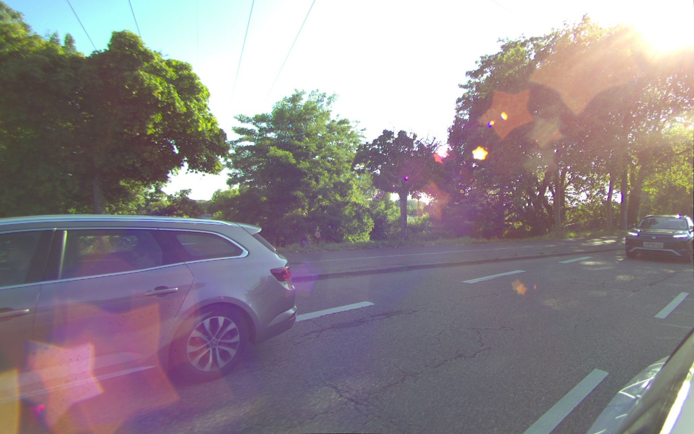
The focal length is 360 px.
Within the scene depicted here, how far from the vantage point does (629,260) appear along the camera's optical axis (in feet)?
39.2

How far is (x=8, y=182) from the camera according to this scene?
8.53 meters

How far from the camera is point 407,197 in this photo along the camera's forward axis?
14.7 metres

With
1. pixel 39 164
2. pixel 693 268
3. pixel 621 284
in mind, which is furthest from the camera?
pixel 693 268

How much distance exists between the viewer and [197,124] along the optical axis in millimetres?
9163

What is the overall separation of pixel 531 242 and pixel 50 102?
17.7 meters

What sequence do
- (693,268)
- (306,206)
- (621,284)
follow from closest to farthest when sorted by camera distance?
(621,284)
(693,268)
(306,206)

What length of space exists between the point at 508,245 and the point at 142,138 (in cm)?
1366

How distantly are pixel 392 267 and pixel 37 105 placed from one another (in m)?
8.64

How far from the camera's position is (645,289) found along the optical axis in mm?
7242

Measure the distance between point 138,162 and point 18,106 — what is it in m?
2.43

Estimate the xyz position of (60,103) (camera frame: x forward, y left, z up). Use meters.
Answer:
(7.62, 5.98, 2.24)

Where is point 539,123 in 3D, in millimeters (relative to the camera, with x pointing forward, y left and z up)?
(18862, -10338, 4508)

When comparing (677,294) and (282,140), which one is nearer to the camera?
(677,294)

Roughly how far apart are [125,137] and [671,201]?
75.2 metres

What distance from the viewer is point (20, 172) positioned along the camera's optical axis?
8.70 metres

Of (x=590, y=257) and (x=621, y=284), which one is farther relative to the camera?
(x=590, y=257)

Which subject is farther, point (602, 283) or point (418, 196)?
point (418, 196)

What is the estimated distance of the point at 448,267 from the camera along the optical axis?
988cm

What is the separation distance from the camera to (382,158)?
16.2m

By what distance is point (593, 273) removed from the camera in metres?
9.25

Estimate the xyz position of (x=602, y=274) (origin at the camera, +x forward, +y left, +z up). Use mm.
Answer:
(9126, -6617, -1500)

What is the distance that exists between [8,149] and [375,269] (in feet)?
30.1
